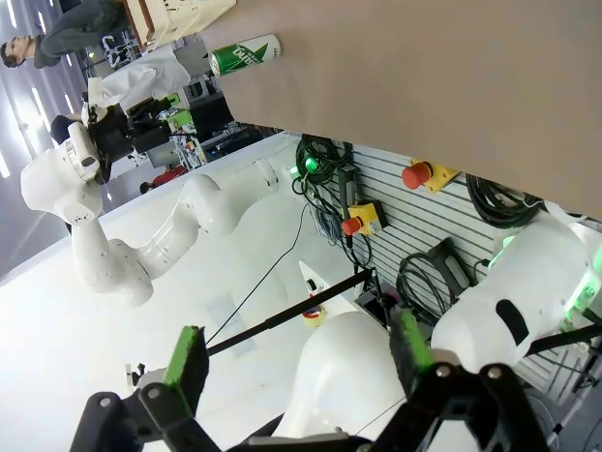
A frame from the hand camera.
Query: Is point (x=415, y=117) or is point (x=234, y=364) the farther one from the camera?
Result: Point (x=234, y=364)
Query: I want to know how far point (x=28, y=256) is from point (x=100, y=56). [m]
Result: 6.68 m
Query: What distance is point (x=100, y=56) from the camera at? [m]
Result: 6.67 m
